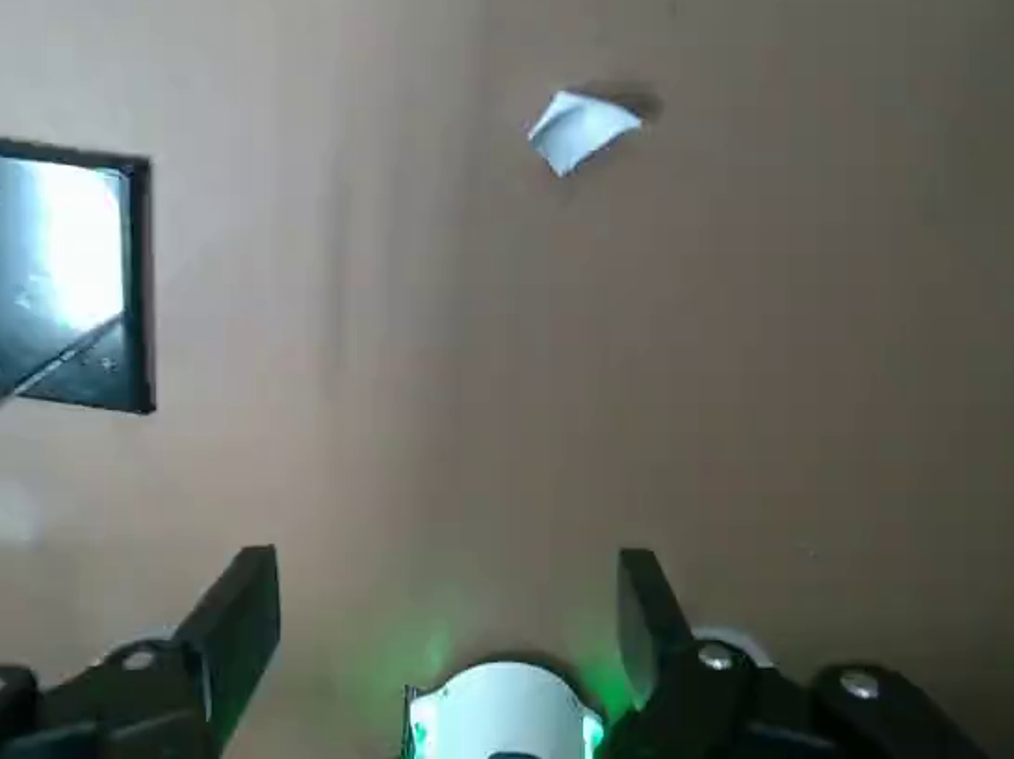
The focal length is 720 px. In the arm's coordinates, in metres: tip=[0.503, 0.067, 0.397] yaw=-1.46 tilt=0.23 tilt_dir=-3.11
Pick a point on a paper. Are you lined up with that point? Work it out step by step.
Paper: at (578, 123)
Where the gripper would land: (491, 210)
Offset right in the picture ≈ 0.060 m
Offset up in the picture ≈ 0.062 m
Picture right, in the arm's axes = (cos(yaw), sin(yaw)) = (cos(-1.46), sin(-1.46)) = (0.111, -0.994)
Picture up, in the arm's axes = (-sin(yaw), cos(yaw)) = (0.994, 0.111)
Move = offset right × picture right + offset up × picture up = 0.060 × (0.111, -0.994) + 0.062 × (0.994, 0.111) = (0.068, -0.053) m
New position = tip + move = (0.503, 0.067) + (0.068, -0.053) = (0.571, 0.014) m
Length of the move = √(0.068² + (-0.053)²) = 0.086 m
Lined up (within 0.02 m)? 0.086 ≥ 0.02, so no
